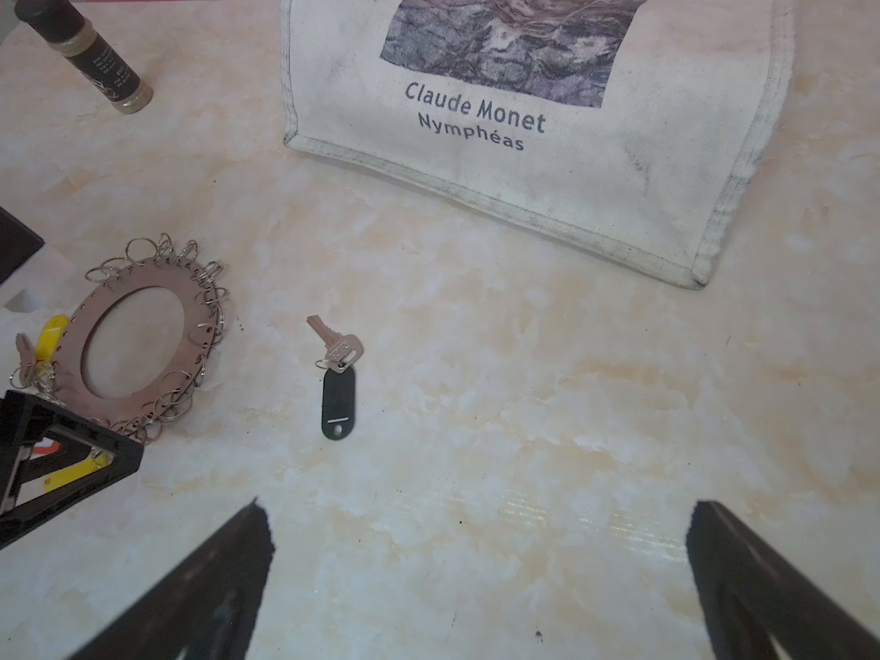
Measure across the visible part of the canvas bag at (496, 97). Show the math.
Actual size ≈ 35.5 cm
Opposite edges: (283, 86), (778, 113)
Size in the image = √((778 − 283)² + (113 − 86)²) = 496 px
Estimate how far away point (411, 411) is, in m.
0.289
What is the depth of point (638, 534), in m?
0.241
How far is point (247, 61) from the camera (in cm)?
47.1
